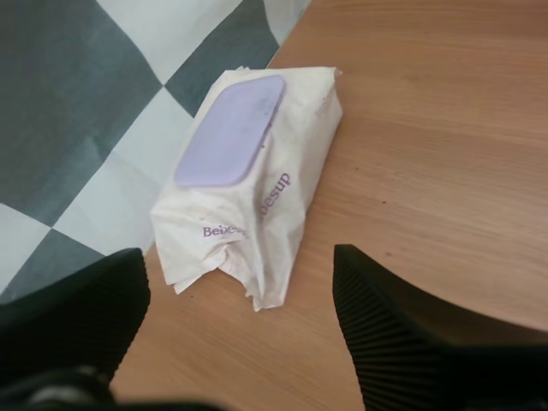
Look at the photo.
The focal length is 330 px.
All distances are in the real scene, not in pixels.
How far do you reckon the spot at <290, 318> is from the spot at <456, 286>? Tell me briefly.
About 12.0 cm apart.

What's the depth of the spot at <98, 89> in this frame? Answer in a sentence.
I'd say 26.3 cm.

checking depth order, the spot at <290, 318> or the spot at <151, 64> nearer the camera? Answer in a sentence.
The closer one is the spot at <290, 318>.

